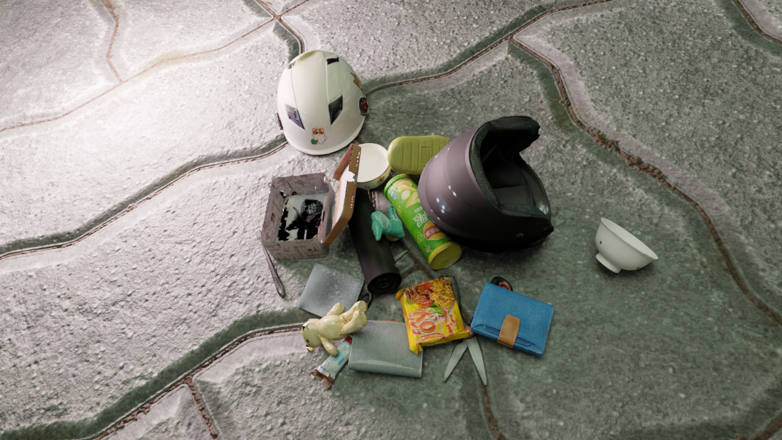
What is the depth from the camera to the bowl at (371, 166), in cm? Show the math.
Opposite edges: (372, 143), (372, 189)
Real size across the line of sight ≈ 10.2 cm
Size in the image = 189 − 143 = 46 px
Focal length ≈ 560 px
Distance = focal length × real size / size in the image = 560 × 10.2 / 46 = 124.2 cm
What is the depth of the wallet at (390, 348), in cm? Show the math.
Opposite edges: (350, 353), (422, 354)
Real size across the line of sight ≈ 13.2 cm
Size in the image = √((422 − 350)² + (354 − 353)²) = 72 px
Distance = focal length × real size / size in the image = 560 × 13.2 / 72 = 102.7 cm
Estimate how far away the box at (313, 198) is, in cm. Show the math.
Opposite edges: (358, 146), (271, 256)
Real size across the line of sight ≈ 29.2 cm
Size in the image = √((358 − 271)² + (256 − 146)²) = 140 px
Distance = focal length × real size / size in the image = 560 × 29.2 / 140 = 116.8 cm
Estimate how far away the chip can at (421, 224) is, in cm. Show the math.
Opposite edges: (390, 178), (451, 265)
Real size across the line of sight ≈ 21.5 cm
Size in the image = √((451 − 390)² + (265 − 178)²) = 106 px
Distance = focal length × real size / size in the image = 560 × 21.5 / 106 = 113.6 cm
